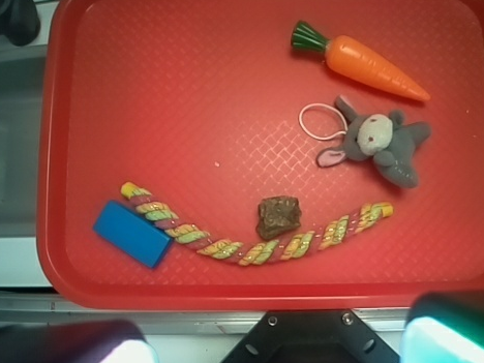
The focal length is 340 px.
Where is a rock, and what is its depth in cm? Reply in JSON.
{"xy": [278, 218], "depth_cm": 26.6}
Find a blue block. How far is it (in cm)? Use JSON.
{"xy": [132, 235], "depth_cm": 27.3}
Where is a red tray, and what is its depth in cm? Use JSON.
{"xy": [176, 71], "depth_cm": 29.3}
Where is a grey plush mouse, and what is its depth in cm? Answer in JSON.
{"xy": [383, 143], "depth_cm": 25.8}
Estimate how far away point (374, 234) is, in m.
0.290
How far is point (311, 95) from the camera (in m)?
0.295
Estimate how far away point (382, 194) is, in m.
0.292
